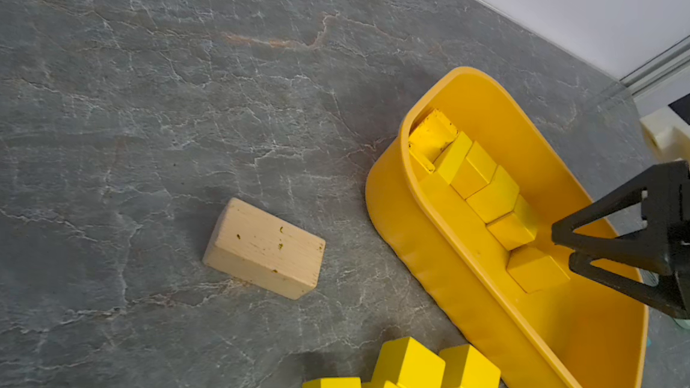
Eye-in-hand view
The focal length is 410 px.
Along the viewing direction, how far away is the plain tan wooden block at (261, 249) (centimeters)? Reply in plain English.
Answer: Seen from the camera, the plain tan wooden block at (261, 249) lies at a depth of 21.7 centimeters.
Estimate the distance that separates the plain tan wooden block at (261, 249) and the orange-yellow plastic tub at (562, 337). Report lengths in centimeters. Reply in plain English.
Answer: The vector from the plain tan wooden block at (261, 249) to the orange-yellow plastic tub at (562, 337) has a length of 28.9 centimeters.
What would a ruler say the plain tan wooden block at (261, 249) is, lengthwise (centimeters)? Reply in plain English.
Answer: Measured along its longest side, the plain tan wooden block at (261, 249) is about 6.0 centimeters.
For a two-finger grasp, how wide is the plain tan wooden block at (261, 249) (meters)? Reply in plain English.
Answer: Measured across, the plain tan wooden block at (261, 249) comes to 0.037 meters.
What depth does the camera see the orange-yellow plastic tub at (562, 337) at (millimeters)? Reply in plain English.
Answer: The distance from the camera to the orange-yellow plastic tub at (562, 337) is 359 millimeters.
